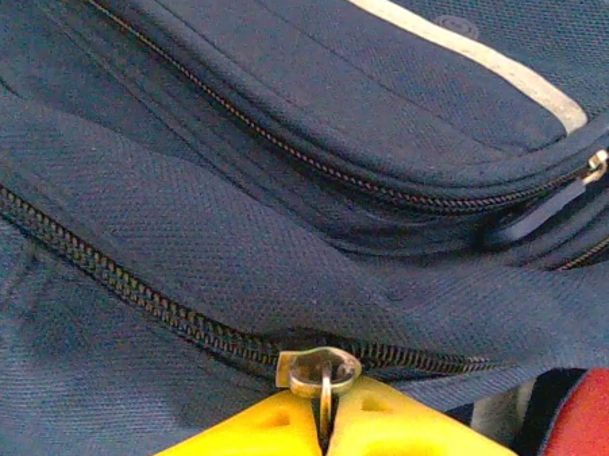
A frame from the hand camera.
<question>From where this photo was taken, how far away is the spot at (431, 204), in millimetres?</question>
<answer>Approximately 116 millimetres.</answer>
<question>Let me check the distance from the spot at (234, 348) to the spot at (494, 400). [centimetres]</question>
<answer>Approximately 13.4 centimetres.</answer>
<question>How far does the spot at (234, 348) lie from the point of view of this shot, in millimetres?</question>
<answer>Approximately 100 millimetres.</answer>
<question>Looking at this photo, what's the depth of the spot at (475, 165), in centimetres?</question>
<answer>Approximately 11.5 centimetres.</answer>
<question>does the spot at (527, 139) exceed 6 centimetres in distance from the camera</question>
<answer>Yes.</answer>
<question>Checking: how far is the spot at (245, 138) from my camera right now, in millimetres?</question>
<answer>Approximately 124 millimetres.</answer>
